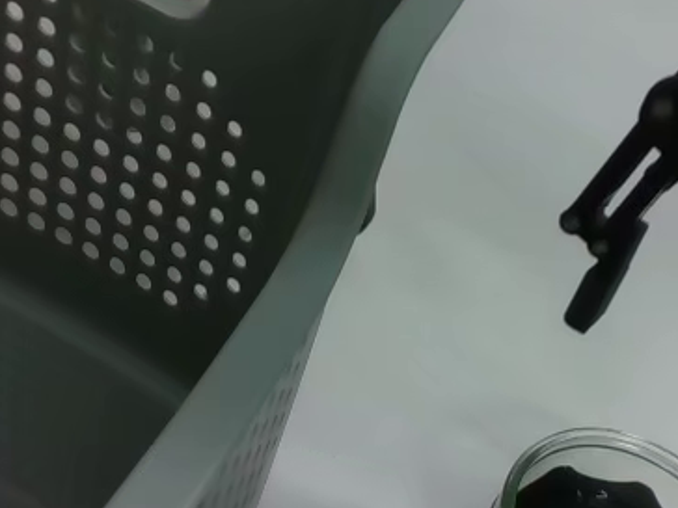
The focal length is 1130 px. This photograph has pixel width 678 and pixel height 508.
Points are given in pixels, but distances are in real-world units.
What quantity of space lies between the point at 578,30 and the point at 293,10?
35.9cm

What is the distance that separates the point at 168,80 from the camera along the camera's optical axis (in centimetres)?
31.1

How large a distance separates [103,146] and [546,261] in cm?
20.3

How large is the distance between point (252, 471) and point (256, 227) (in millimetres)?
76

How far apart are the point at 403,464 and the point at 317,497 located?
0.109 ft

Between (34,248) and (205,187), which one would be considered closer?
(205,187)

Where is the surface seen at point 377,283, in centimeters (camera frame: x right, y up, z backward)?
(1.5, -1.1, -43.5)

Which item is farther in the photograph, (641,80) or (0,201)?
(641,80)

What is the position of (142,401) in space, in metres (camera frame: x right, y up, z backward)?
(-0.063, -0.047, -0.366)

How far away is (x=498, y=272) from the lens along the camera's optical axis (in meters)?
0.454

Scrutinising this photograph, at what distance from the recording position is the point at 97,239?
1.170 ft

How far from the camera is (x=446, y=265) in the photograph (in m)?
0.450

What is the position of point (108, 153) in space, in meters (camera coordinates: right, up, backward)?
(-0.067, 0.029, -0.336)

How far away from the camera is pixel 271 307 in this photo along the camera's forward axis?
0.639 feet

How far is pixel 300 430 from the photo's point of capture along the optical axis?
376mm

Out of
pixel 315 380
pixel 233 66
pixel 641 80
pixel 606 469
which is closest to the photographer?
pixel 233 66

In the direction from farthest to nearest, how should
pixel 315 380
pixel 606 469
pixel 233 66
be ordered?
1. pixel 315 380
2. pixel 606 469
3. pixel 233 66

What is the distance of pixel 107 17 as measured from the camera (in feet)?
1.021

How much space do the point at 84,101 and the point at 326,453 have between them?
0.444 ft

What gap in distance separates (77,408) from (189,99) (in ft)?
0.364

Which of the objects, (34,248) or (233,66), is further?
(34,248)

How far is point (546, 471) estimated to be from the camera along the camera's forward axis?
338mm

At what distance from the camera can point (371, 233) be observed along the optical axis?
45.5 centimetres
